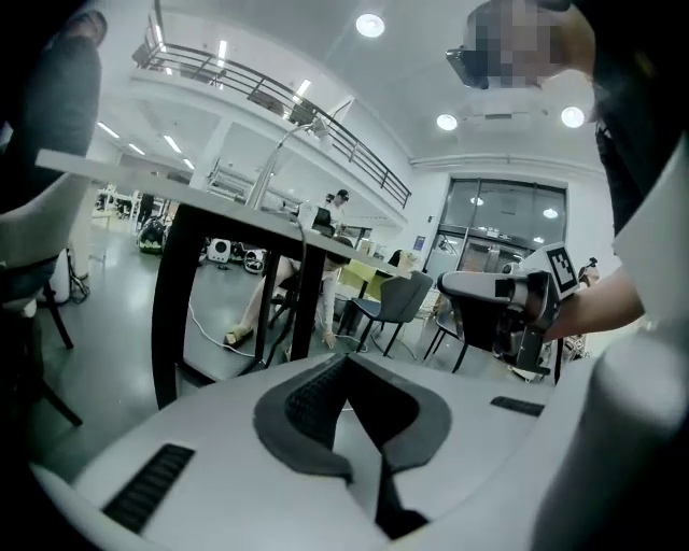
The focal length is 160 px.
The distance between the lens and the spot at pixel (448, 231) is 4.03 m.
Relative to the camera, the spot at pixel (253, 205) sits at a depth of 0.41 m.
The distance from the camera to the spot at pixel (402, 161) comes out to 4.33 m.
